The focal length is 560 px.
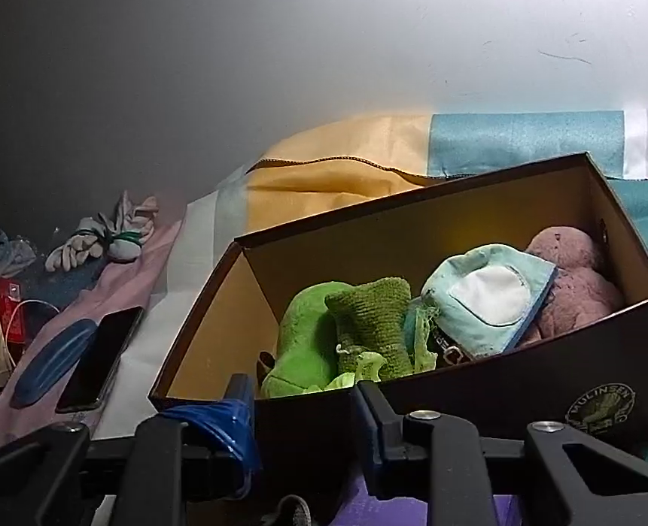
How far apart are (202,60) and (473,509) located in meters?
0.76

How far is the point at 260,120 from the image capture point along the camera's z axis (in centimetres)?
75.8

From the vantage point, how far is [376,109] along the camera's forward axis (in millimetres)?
695

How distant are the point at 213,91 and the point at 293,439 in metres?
0.57

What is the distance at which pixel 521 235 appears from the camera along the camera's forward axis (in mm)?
460

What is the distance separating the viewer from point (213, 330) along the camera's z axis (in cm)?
44.2

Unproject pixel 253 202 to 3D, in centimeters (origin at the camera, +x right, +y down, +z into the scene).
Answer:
(-8.3, -7.2, 65.7)

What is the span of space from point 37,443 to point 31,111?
3.222 ft

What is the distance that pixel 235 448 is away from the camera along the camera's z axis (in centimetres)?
10.1

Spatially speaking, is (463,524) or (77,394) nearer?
(463,524)

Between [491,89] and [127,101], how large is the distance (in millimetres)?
540

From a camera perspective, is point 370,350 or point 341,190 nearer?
point 370,350

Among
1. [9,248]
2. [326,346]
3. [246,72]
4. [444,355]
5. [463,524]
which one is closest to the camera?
[463,524]

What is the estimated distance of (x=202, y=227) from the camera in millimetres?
657

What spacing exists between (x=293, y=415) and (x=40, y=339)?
22.32 inches

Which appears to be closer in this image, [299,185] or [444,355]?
[444,355]

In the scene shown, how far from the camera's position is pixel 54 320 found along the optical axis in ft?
2.46

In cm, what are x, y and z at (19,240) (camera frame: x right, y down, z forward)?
(-55.3, -3.9, 91.7)

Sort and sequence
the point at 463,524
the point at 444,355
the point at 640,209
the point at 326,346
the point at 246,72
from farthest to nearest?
the point at 246,72, the point at 640,209, the point at 326,346, the point at 444,355, the point at 463,524

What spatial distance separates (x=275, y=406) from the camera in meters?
0.31

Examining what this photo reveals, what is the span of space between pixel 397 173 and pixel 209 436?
58.0cm

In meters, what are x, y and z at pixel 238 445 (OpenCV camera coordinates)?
(-0.016, 0.035, 0.103)

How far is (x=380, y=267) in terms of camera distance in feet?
1.65
